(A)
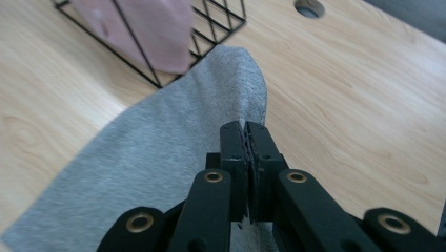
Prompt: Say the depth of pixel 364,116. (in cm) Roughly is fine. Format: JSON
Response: {"value_cm": 27}

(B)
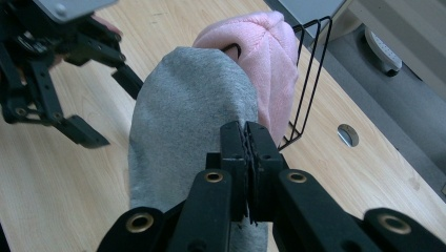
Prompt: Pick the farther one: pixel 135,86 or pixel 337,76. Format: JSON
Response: {"value": "pixel 337,76"}

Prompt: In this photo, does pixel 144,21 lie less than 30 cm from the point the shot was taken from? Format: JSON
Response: {"value": false}

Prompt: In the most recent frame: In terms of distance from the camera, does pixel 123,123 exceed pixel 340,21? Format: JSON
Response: {"value": false}

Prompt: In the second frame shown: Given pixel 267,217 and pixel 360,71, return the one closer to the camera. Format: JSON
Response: {"value": "pixel 267,217"}

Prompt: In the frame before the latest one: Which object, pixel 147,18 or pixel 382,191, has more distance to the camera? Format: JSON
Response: {"value": "pixel 382,191"}

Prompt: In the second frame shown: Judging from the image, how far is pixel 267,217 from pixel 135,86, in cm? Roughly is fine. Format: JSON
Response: {"value_cm": 23}

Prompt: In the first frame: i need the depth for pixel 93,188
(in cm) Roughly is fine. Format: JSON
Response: {"value_cm": 19}

